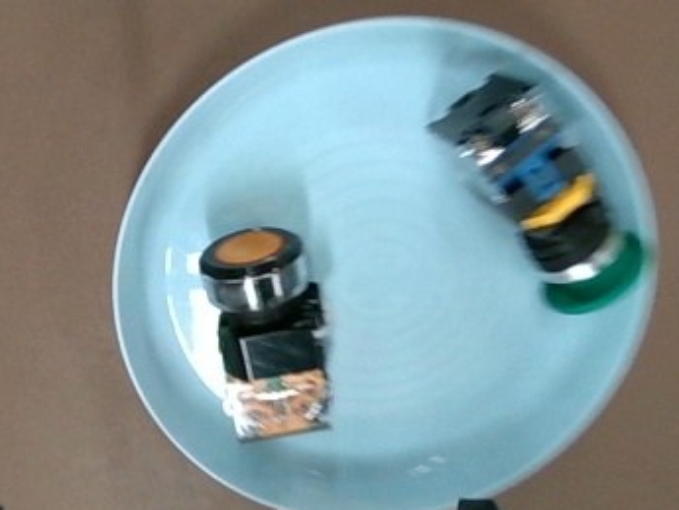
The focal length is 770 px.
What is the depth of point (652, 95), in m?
0.26
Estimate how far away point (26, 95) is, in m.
0.25
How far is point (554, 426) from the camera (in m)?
0.29
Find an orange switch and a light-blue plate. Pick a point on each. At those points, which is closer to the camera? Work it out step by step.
Orange switch: pixel (260, 329), depth ≈ 25.1 cm
Light-blue plate: pixel (414, 318), depth ≈ 28.6 cm
Comparison: 25.1 < 28.6
Closer to the camera: orange switch
